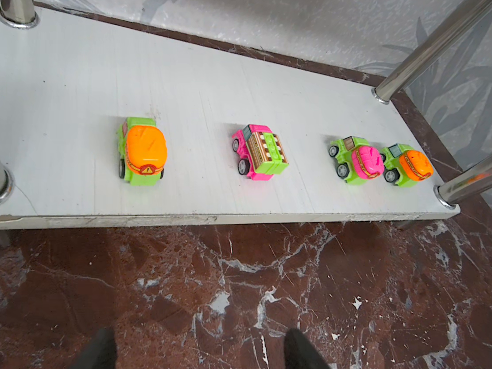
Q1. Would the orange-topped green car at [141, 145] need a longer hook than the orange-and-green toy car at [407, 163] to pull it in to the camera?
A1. no

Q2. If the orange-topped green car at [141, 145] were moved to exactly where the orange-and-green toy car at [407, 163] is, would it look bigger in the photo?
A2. no

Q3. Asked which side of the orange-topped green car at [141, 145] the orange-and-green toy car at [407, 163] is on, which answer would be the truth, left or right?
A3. right

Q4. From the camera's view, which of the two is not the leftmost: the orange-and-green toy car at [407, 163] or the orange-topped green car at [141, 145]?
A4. the orange-and-green toy car

